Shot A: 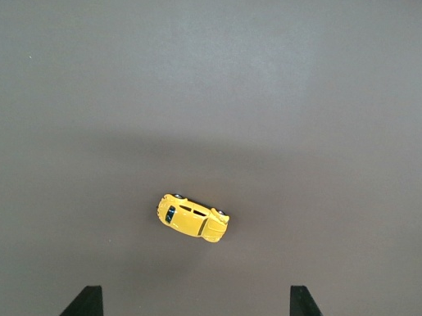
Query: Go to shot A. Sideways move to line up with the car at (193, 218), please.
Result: Left 0.9 in.
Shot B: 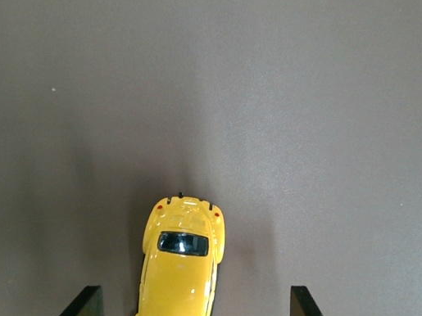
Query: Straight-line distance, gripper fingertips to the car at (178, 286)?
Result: Around 0.4 in.
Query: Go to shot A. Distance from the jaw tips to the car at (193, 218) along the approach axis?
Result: Around 11.1 in.
